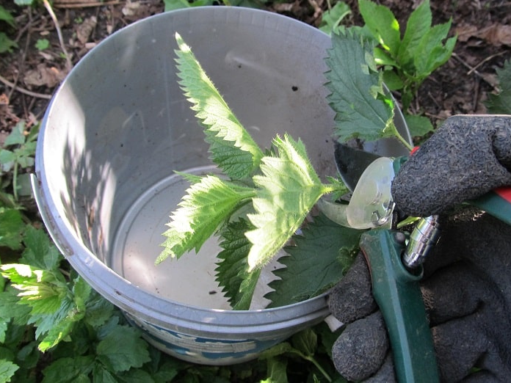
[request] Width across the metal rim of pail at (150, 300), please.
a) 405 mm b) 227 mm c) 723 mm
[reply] b
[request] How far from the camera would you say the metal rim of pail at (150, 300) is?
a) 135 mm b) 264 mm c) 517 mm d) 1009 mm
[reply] c
